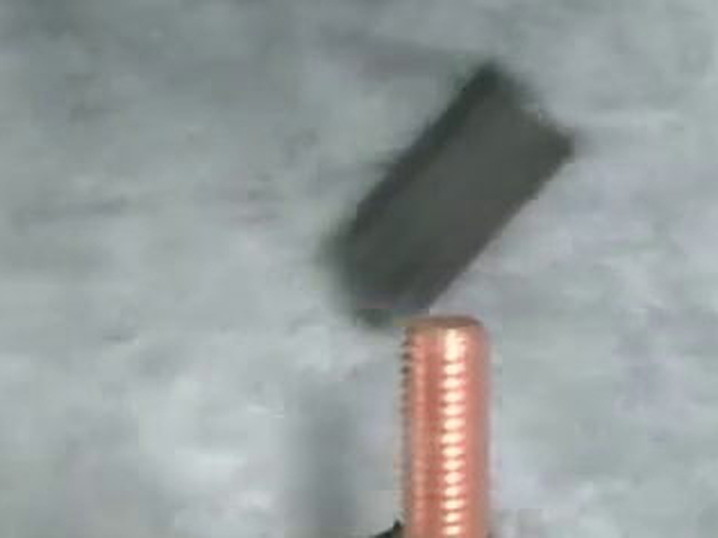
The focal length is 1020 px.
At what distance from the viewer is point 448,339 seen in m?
0.112

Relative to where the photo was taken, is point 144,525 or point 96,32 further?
point 144,525

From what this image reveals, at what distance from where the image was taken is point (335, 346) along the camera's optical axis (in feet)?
0.538

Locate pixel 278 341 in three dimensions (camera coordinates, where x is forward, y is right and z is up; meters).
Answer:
(0.165, -0.013, -0.012)

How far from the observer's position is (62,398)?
17.4 cm

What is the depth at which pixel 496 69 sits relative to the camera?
0.475 feet

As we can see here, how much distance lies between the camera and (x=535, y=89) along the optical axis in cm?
14.5

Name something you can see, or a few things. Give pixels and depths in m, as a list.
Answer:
- black sleeve (453,185): 0.152 m
- copper bolt (444,457): 0.113 m

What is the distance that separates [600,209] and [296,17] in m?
0.051

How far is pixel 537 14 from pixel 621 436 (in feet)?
0.225

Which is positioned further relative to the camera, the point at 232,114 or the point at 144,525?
the point at 144,525

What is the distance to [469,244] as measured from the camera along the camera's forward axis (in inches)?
6.10

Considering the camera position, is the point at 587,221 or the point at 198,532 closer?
the point at 587,221

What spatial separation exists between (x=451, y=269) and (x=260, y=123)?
3.5cm

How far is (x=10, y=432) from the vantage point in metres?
0.178

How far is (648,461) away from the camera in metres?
0.164

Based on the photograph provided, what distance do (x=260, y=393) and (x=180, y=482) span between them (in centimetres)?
2.3

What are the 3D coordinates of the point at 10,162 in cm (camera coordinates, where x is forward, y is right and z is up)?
(15.9, -5.1, 1.5)
